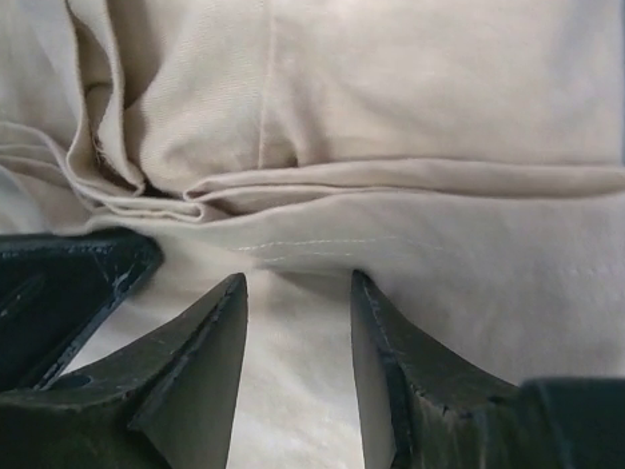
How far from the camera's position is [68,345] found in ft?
0.54

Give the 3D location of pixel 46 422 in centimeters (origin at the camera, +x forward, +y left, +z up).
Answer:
(4.5, 2.3, -1.6)

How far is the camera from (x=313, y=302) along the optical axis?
159 mm

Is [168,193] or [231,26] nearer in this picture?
[231,26]

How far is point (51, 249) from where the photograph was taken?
161 millimetres

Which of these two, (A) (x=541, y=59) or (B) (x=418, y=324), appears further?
(B) (x=418, y=324)

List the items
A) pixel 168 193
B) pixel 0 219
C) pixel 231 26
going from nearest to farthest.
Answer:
pixel 231 26, pixel 168 193, pixel 0 219

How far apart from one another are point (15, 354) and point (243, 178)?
0.09 metres

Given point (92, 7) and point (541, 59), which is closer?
point (541, 59)

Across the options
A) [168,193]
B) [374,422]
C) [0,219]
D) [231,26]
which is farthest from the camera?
[0,219]

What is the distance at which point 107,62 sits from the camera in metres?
0.15

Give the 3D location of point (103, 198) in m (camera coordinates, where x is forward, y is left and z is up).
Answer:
(0.166, 0.066, 0.011)

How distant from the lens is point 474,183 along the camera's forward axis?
117 millimetres

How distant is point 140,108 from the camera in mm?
152

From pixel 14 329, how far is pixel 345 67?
0.12 metres

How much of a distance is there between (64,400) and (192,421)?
0.099 ft

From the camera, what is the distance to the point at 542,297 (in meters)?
0.12

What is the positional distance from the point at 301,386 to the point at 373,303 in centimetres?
6.7

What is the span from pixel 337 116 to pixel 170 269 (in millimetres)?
87

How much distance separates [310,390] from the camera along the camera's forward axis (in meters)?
0.17

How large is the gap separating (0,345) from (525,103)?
0.15m

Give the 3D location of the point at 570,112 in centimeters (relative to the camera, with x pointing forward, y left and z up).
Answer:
(10.5, -5.3, 2.5)

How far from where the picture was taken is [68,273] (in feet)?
0.54
